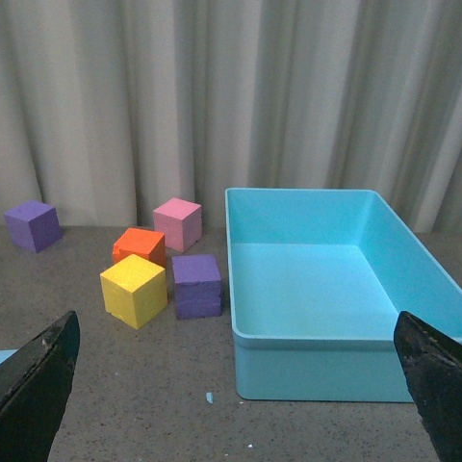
Suppose two copies of the yellow cube @ 134,286 slid sideways at the same speed in opposite directions. Which way, left or right, is the one that exits the photo first going? -> left
To shift a zoomed-in viewing window from the pink cube @ 176,217 over to the purple cube @ 34,226, would the window move right or left? -> left
Which side of the pink cube @ 176,217, right or left as the camera sees it, would you poke so that it slides farther from the purple cube @ 34,226? -> left
Does the yellow cube @ 134,286 appear somewhere other than left of the photo's centre? -> no
